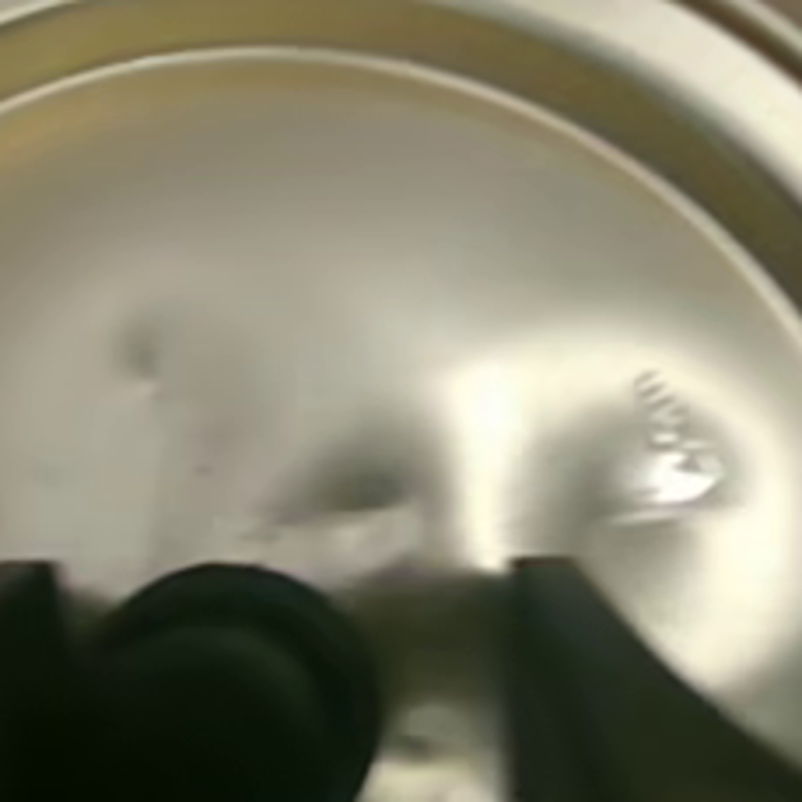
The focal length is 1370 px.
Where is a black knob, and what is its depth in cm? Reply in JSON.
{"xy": [208, 754], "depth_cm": 10.1}
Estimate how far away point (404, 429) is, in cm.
13.2
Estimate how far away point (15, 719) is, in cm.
10.0
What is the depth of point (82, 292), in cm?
13.5
